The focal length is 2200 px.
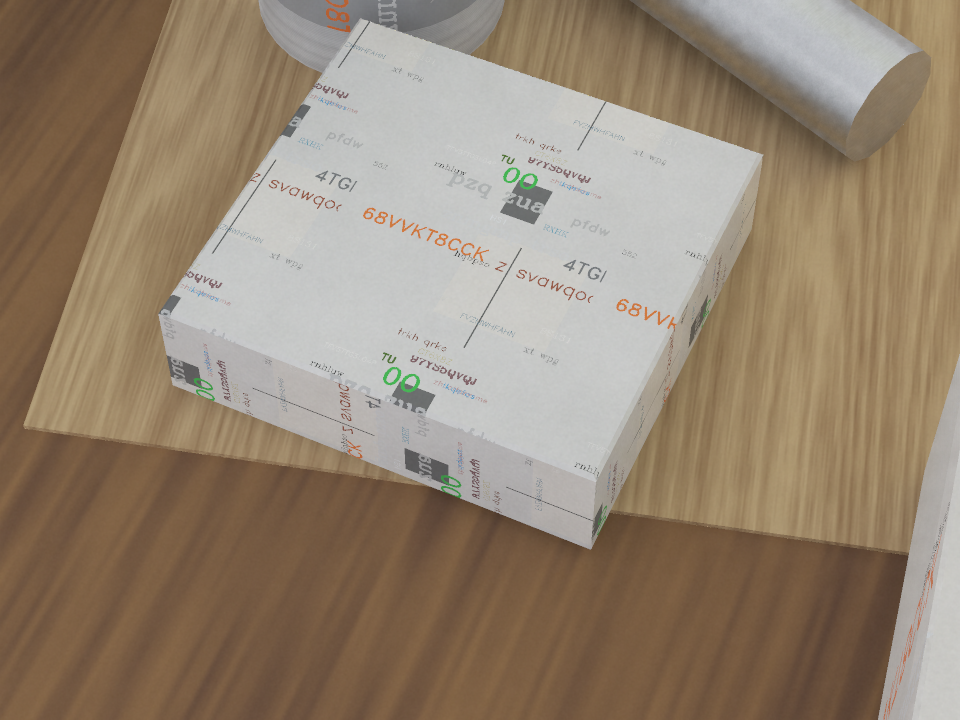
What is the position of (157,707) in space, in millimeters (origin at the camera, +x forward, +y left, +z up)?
(390, 57, -62)

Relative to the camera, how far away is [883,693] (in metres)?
0.387

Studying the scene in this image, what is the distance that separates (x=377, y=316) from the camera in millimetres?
408

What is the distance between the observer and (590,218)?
0.422 metres

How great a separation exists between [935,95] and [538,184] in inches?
3.98

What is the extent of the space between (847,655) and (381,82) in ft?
0.480

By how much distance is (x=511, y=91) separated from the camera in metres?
0.441

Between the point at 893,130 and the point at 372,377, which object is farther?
the point at 893,130

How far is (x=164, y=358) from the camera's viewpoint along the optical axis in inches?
17.05

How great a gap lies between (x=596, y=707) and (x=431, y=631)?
0.033 meters

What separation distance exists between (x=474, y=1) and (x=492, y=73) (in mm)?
32

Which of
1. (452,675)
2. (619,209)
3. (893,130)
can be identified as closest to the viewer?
(452,675)

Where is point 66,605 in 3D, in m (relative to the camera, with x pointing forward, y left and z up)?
(0.402, 0.076, -0.045)

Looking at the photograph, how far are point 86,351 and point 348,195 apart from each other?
2.40 inches

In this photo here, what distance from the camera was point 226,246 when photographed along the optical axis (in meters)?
0.418

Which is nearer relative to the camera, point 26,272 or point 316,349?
point 316,349

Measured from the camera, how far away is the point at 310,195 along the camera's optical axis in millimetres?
425

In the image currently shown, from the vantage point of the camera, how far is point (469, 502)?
0.415 metres

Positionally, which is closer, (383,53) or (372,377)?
(372,377)

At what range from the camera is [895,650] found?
380 millimetres

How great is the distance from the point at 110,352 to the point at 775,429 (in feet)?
0.430

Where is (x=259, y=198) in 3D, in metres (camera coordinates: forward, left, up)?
(0.425, 0.043, 0.031)

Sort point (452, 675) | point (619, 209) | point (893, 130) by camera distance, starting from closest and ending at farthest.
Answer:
point (452, 675), point (619, 209), point (893, 130)
